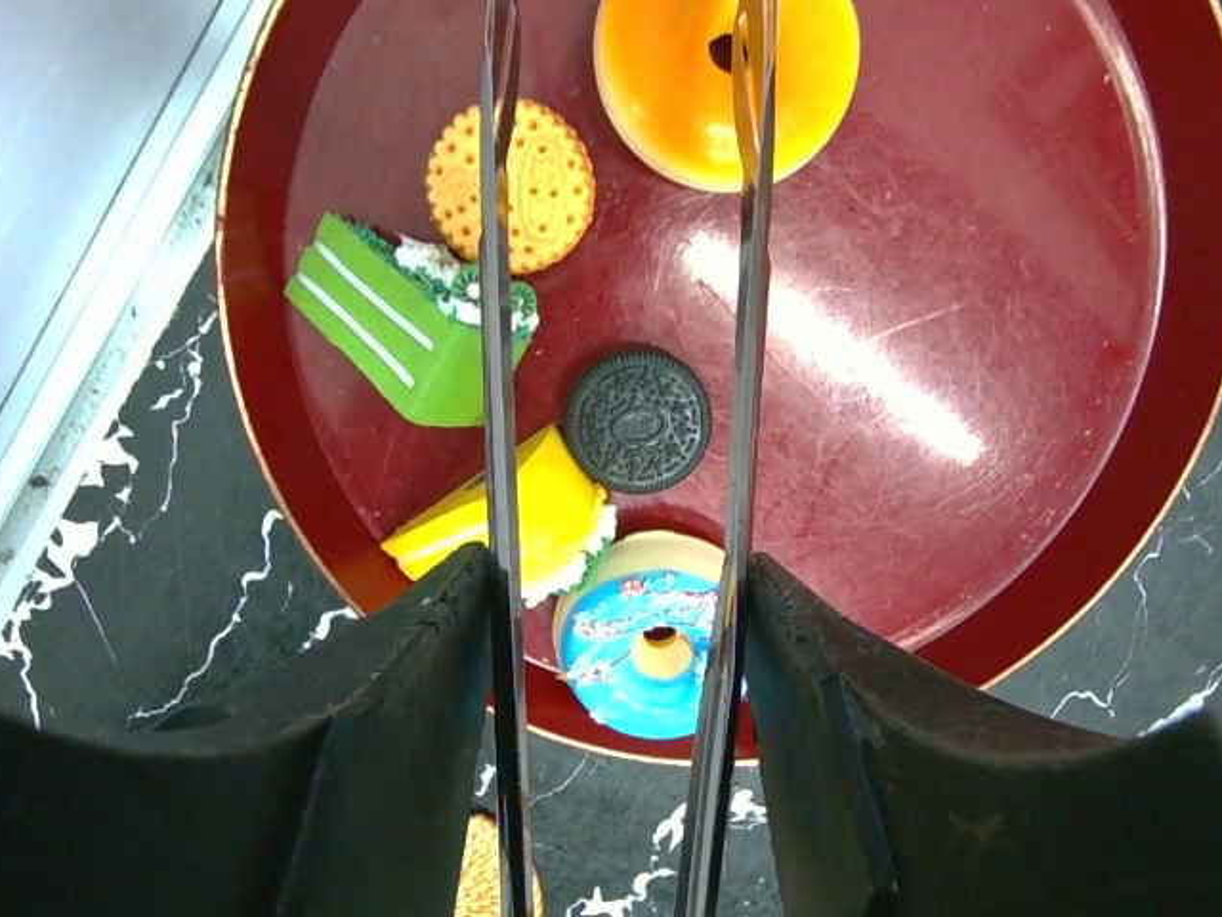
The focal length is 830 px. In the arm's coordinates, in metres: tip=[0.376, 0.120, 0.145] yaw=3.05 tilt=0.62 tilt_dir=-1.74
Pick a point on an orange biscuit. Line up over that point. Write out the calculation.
Orange biscuit: at (550, 167)
Going straight down, the gripper lands at: (600, 434)
Gap right in the picture ≈ -0.013 m
Gap up in the picture ≈ 0.078 m
Picture right, in the arm's axes = (cos(yaw), sin(yaw)) = (cos(3.05), sin(3.05)) = (-0.996, 0.091)
Picture up, in the arm's axes = (-sin(yaw), cos(yaw)) = (-0.091, -0.996)
Move = gap right * picture right + gap up * picture up = -0.013 * (-0.996, 0.091) + 0.078 * (-0.091, -0.996) = (0.006, -0.079) m
Target = tip + move = (0.376, 0.120) + (0.006, -0.079) = (0.382, 0.041) m
Distance to move = sqrt(0.006^2 + (-0.079)^2) = 0.079 m
Lined up to begin with (within 0.02 m)? 0.079 >= 0.02, so no
